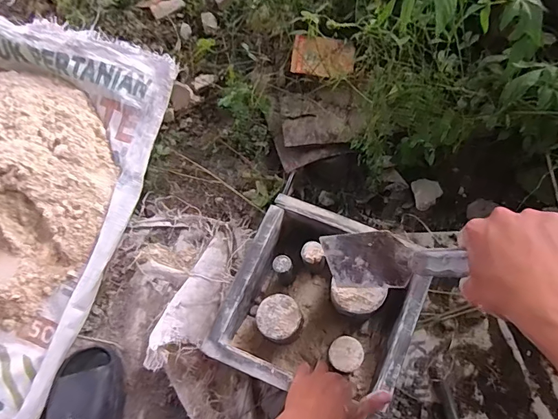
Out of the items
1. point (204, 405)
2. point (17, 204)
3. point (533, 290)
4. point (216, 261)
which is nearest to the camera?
point (533, 290)

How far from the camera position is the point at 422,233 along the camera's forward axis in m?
0.680

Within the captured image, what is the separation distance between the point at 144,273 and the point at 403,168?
467 millimetres

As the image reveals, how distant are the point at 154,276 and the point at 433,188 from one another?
1.613 ft

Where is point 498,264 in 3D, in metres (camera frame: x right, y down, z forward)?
(0.159, 0.040, 0.289)

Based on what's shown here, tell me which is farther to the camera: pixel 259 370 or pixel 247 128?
pixel 247 128

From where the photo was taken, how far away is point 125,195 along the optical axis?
29.97 inches

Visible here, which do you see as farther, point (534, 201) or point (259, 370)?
point (534, 201)

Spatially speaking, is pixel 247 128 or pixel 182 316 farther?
pixel 247 128

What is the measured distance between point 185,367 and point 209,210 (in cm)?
26.6

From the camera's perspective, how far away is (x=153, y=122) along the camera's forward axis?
79.1 cm

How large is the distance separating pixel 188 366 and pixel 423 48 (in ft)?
1.828

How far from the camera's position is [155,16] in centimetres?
90.9

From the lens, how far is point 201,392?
0.631 meters

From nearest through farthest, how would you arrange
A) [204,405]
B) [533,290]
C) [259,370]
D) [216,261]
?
[533,290], [259,370], [204,405], [216,261]

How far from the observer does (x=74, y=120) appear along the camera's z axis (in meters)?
0.824

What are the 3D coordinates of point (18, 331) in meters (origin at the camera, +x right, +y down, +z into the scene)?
(-0.425, 0.202, 0.714)

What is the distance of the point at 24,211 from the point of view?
2.512ft

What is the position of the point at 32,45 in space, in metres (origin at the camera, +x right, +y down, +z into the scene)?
(-0.461, -0.306, 0.848)

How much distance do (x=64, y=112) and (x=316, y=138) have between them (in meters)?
0.477

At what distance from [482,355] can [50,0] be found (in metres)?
1.100

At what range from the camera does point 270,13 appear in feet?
2.680

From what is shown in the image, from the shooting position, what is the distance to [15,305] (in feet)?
2.350
